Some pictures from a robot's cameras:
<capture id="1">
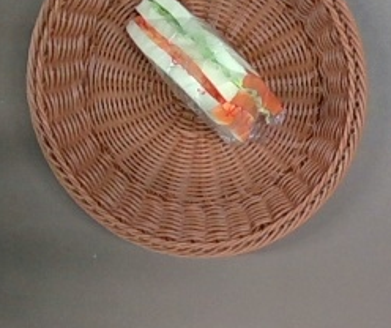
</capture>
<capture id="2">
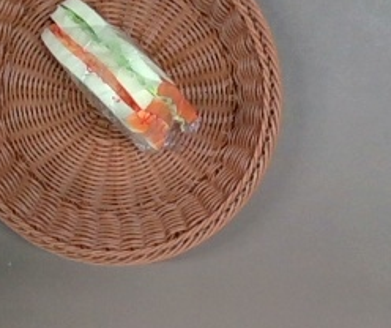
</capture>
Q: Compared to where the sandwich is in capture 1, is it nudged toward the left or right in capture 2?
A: left
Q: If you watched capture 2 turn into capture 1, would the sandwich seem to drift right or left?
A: right
